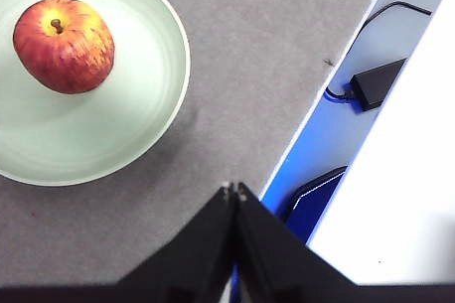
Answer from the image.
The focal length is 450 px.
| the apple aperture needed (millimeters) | 70 |
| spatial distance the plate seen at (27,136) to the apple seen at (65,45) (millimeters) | 95 |
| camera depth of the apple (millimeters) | 335 |
